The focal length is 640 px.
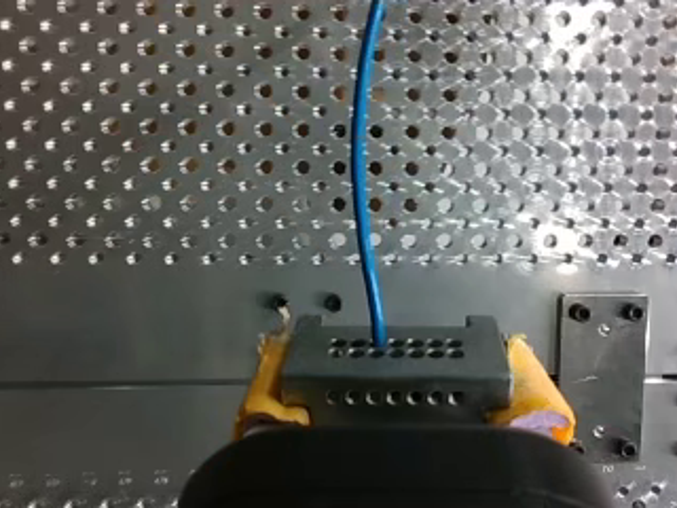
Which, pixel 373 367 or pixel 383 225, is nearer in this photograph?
pixel 373 367

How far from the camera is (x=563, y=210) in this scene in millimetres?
350

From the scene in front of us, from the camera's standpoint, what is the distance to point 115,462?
1.205 feet

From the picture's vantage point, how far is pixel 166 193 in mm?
353

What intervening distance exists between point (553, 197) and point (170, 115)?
21.3 centimetres

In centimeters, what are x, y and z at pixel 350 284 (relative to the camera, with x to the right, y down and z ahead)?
(0.7, 1.7, 35.6)

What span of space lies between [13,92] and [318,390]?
1.018 ft

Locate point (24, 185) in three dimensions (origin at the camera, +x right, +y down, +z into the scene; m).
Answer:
(-0.166, -0.036, 0.353)

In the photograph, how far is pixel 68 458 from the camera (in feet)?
1.204

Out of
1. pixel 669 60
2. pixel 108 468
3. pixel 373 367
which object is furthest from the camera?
pixel 108 468

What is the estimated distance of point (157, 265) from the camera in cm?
35.7

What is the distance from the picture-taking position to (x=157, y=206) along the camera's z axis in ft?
1.164

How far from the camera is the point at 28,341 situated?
0.361 meters

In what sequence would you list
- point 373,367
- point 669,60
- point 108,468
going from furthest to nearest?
point 108,468, point 669,60, point 373,367

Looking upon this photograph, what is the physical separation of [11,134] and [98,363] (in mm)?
129

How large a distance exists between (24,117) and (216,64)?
104 millimetres

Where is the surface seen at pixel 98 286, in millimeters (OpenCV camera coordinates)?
(-130, 18, 358)

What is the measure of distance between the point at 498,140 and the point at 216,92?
154 mm

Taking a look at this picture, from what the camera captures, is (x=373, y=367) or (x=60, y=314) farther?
(x=60, y=314)

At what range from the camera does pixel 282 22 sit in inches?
13.51

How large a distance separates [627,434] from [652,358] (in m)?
0.047

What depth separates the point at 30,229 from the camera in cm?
35.5
